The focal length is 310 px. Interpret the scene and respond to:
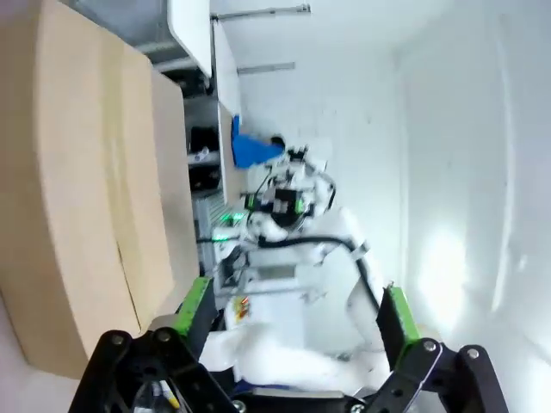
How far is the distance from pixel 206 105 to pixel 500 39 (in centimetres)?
276.9

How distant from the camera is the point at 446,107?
131.30 inches

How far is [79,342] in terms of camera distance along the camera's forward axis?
8.84 inches

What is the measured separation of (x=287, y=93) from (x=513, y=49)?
3291 millimetres

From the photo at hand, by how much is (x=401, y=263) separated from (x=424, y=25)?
3.905m

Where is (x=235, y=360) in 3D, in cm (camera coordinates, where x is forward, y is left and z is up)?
(79.0, 12.7, -38.0)

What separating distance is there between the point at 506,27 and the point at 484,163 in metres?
1.492

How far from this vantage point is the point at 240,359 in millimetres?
780

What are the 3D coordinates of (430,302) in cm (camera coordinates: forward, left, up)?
(444.4, -235.1, -126.7)

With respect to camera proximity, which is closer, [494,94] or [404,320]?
[404,320]

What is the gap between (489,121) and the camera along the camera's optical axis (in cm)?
259.8

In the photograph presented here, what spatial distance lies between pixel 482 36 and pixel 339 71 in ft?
8.153

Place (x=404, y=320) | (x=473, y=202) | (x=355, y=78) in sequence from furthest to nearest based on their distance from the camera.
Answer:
(x=355, y=78) > (x=473, y=202) > (x=404, y=320)

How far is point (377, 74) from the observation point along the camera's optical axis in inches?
175.78

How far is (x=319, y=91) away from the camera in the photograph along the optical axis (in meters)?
4.510

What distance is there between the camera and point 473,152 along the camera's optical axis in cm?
300.6

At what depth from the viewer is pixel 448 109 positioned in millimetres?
3301

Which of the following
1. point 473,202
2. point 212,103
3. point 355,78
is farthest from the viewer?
point 355,78

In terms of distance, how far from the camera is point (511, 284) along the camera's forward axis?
100.53 inches

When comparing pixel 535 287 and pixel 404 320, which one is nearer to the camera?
pixel 404 320

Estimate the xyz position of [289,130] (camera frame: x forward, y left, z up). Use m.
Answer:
(4.648, -0.121, 1.425)

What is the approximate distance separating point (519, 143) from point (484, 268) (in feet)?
4.946
